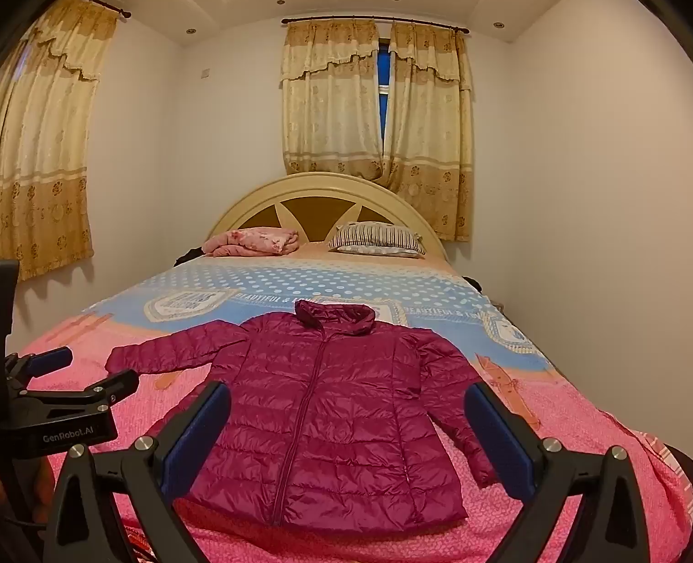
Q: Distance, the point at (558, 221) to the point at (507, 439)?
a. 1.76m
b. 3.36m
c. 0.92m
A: a. 1.76m
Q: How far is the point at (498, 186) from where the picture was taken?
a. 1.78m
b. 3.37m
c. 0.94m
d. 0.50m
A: a. 1.78m
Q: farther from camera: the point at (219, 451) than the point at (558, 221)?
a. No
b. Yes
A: a. No
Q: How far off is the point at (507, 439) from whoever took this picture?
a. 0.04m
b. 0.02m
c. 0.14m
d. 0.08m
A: d. 0.08m
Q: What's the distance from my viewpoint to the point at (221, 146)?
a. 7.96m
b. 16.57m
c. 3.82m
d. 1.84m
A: d. 1.84m
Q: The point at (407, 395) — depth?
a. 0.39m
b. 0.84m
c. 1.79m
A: a. 0.39m
